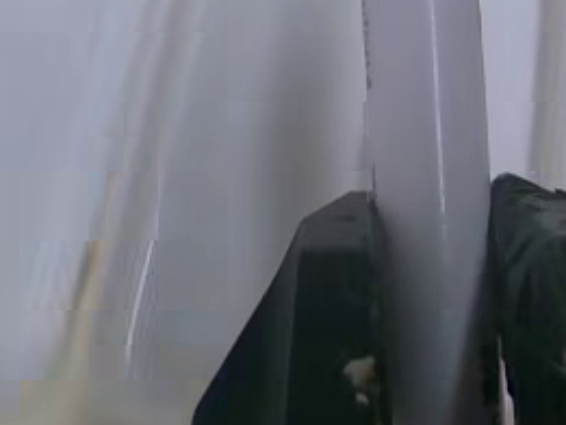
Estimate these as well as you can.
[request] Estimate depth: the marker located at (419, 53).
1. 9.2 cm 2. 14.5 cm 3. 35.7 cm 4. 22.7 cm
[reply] 1. 9.2 cm
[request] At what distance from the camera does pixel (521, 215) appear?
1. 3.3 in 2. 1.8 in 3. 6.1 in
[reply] 1. 3.3 in
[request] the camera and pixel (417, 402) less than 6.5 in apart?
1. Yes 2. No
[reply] 1. Yes
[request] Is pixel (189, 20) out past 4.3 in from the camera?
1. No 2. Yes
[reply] 2. Yes
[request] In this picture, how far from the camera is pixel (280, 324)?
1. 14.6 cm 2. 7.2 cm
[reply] 2. 7.2 cm
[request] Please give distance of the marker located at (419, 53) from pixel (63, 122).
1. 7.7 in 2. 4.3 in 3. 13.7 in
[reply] 2. 4.3 in
